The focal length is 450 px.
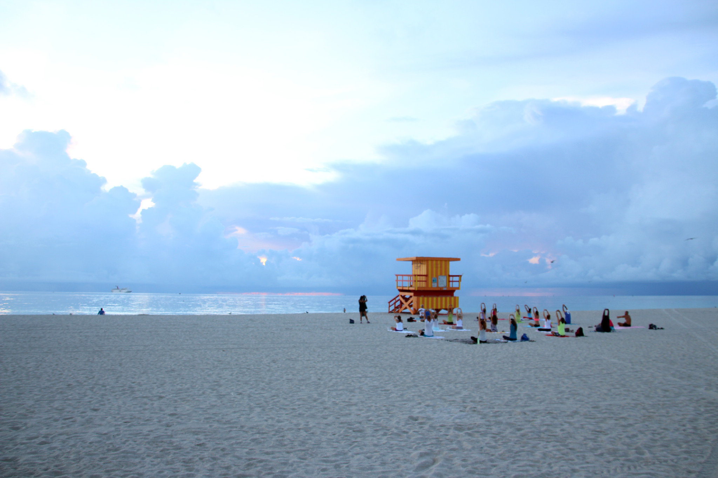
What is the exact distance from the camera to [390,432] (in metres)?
6.46

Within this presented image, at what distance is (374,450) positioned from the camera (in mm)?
5758

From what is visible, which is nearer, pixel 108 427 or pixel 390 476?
pixel 390 476

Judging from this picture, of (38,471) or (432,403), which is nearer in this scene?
(38,471)

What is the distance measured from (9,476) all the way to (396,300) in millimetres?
33467

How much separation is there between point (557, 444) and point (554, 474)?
1.08 metres

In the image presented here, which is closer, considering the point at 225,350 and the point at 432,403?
the point at 432,403

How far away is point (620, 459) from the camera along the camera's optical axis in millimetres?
5488

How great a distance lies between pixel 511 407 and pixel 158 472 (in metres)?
5.65

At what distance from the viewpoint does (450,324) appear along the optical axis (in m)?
25.7

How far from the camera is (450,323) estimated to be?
2556 cm

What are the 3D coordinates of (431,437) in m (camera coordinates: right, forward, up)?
(1.01, 6.28, -2.79)

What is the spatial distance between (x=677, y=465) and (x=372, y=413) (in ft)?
13.6

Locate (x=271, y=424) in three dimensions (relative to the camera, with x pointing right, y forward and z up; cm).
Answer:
(-133, 682, -282)

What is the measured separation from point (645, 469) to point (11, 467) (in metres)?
7.27

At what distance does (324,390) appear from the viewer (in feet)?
29.5

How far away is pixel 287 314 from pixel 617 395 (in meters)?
26.2

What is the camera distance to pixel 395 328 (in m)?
22.0

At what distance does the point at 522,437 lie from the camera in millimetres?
6277

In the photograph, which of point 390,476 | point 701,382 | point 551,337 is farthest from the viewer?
point 551,337

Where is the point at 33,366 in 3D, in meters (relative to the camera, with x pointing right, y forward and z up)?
(-8.20, 11.27, -3.22)

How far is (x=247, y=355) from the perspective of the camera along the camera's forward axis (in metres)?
13.6

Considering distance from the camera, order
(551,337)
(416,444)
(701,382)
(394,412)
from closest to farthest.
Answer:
(416,444) → (394,412) → (701,382) → (551,337)
